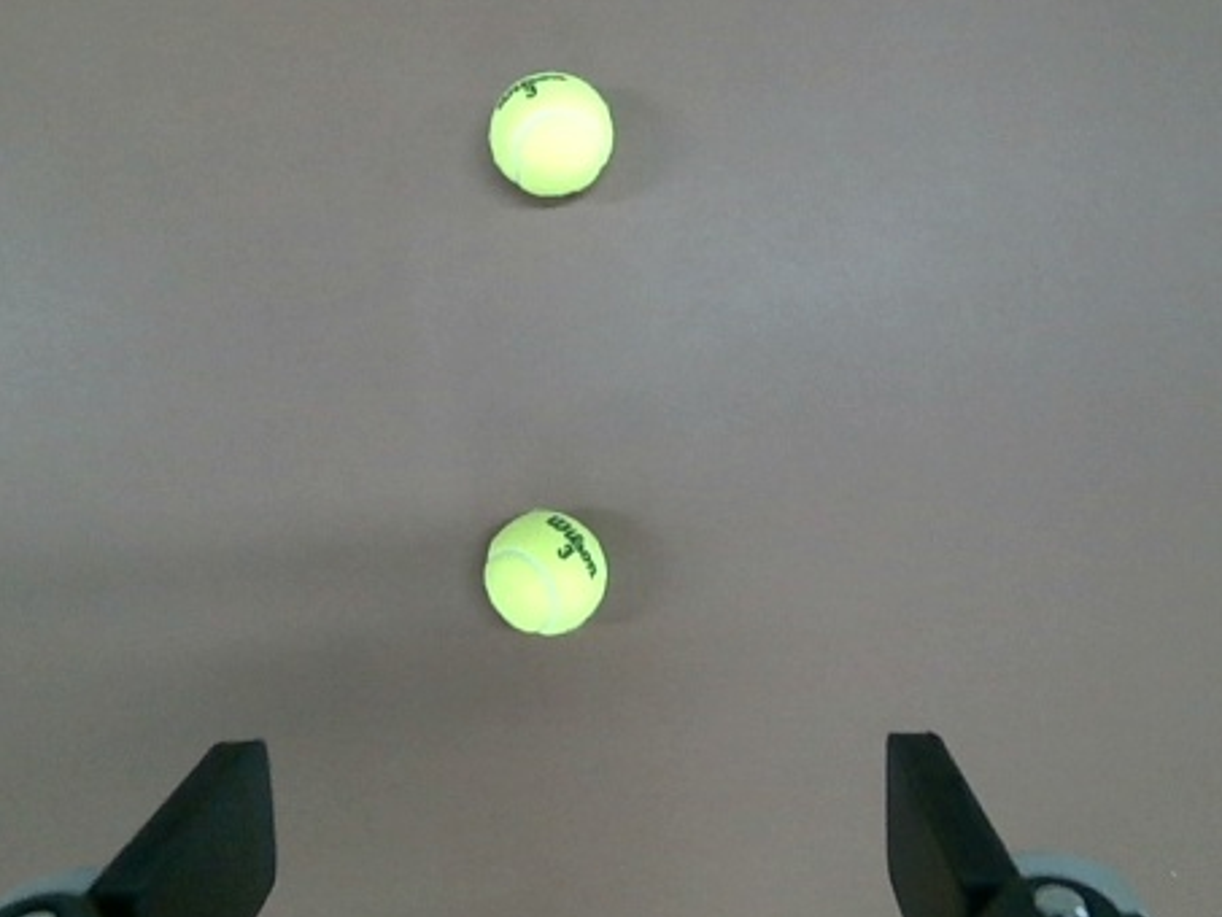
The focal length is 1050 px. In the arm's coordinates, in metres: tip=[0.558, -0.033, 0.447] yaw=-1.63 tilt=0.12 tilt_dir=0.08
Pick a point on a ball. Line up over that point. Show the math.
Ball: pixel (543, 559)
Where the gripper would land: (637, 479)
Offset right in the image ≈ -0.050 m
Offset up in the image ≈ -0.036 m
Image right, in the arm's axes = (cos(yaw), sin(yaw)) = (cos(-1.63), sin(-1.63)) = (-0.059, -0.998)
Image up, in the arm's axes = (-sin(yaw), cos(yaw)) = (0.998, -0.059)
Move = offset right * image right + offset up * image up = -0.050 * (-0.059, -0.998) + (-0.036) * (0.998, -0.059) = (-0.033, 0.052) m
Goal = tip + move = (0.558, -0.033) + (-0.033, 0.052) = (0.525, 0.019) m
Distance to move = sqrt((-0.033)^2 + 0.052^2) = 0.062 m
Lined up before moving (within 0.02 m)? 0.062 >= 0.02, so no
